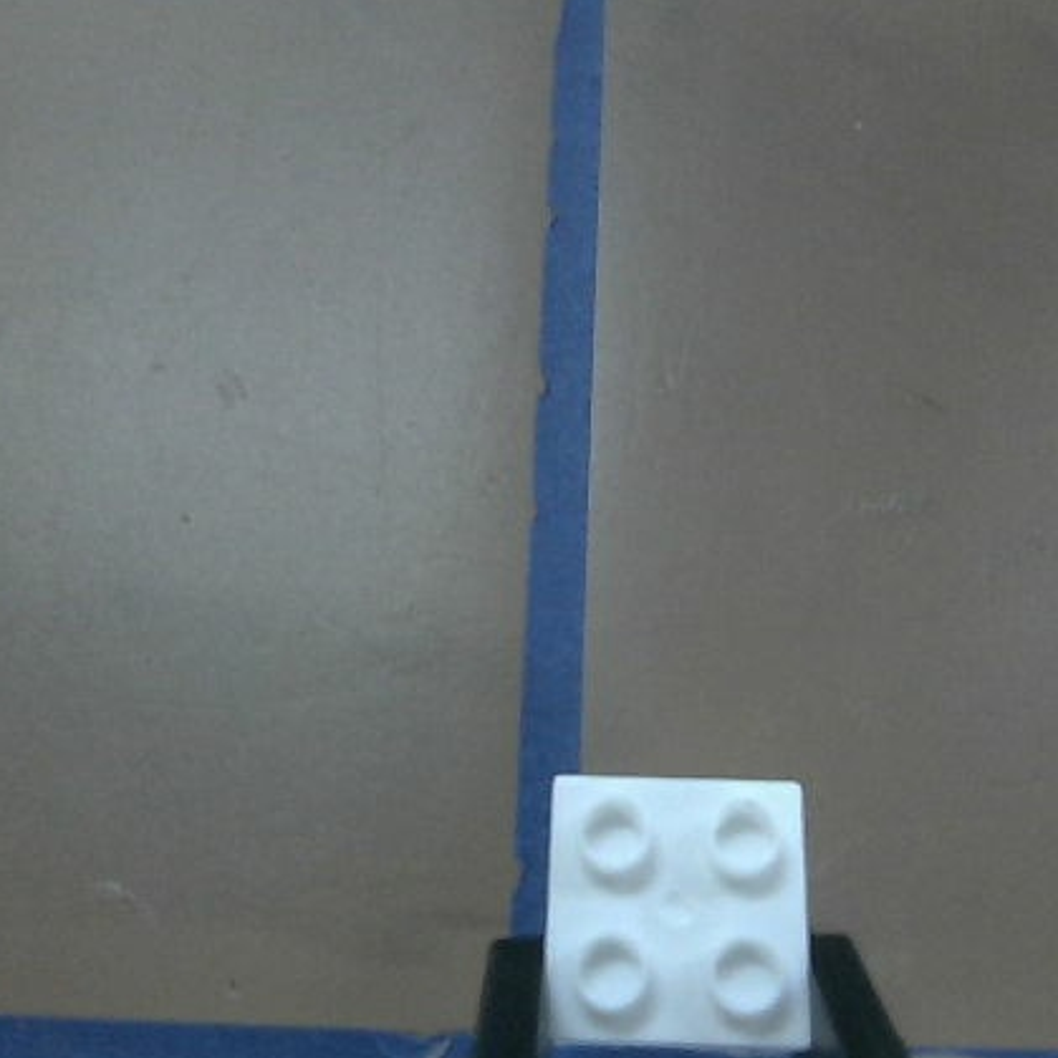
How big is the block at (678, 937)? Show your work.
True span ≈ 3.1 cm
Opposite edges: (676, 1045), (682, 782)
Span in pixels = √((682 - 676)² + (1045 - 782)²) = 263 px
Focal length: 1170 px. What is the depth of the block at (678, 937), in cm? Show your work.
Depth = focal length · true span / span in pixels = 1170 · 3.1 / 263 = 13.8 cm
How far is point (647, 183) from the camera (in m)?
0.229
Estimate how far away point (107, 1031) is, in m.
0.174
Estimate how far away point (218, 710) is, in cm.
19.1
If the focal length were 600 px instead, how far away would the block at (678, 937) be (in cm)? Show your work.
Depth = focal length · true span / span in pixels = 600 · 3.1 / 263 = 7.1 cm
